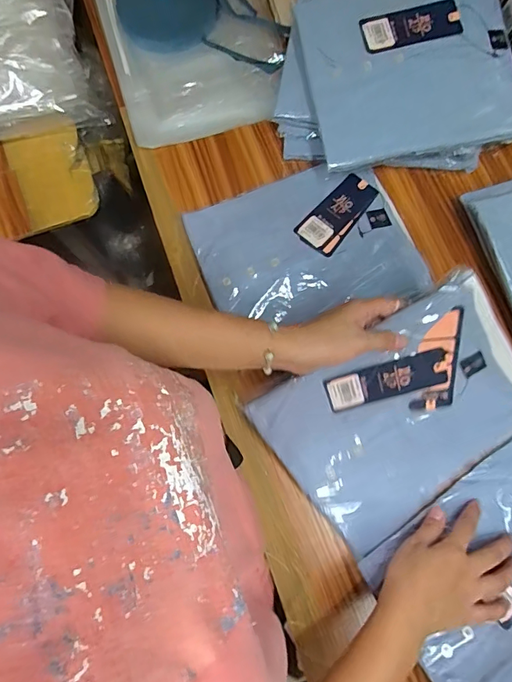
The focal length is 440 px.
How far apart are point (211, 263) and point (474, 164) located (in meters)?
0.368

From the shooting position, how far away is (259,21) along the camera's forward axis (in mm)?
597

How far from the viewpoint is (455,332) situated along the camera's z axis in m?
0.413

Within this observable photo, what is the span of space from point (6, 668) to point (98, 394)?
4.21 inches

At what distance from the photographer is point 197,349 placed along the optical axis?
377 millimetres

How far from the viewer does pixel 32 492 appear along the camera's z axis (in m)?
0.178

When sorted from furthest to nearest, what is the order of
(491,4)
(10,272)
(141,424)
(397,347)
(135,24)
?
(135,24) → (491,4) → (397,347) → (10,272) → (141,424)

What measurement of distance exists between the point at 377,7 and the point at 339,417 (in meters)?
0.482

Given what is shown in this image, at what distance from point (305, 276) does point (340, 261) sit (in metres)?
0.047

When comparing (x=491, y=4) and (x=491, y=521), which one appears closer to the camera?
(x=491, y=521)

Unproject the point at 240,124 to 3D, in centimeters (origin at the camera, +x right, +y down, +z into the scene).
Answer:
(-2.2, -30.6, 61.2)

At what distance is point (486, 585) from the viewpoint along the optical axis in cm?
42.5

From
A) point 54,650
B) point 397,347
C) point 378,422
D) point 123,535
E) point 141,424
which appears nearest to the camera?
point 54,650

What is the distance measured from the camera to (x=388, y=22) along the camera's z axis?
513 mm

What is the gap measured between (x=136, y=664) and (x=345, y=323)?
11.03 inches

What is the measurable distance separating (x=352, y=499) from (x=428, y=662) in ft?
0.508

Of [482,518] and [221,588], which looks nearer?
[221,588]

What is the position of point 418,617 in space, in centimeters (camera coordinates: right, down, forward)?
(13.9, 23.7, 38.7)

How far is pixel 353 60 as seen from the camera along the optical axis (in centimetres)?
51.7

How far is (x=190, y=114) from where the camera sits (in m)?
0.593

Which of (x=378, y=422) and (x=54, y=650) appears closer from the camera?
(x=54, y=650)

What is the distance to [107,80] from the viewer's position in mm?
646

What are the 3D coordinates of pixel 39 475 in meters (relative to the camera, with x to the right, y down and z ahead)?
(-0.088, 0.054, 0.182)
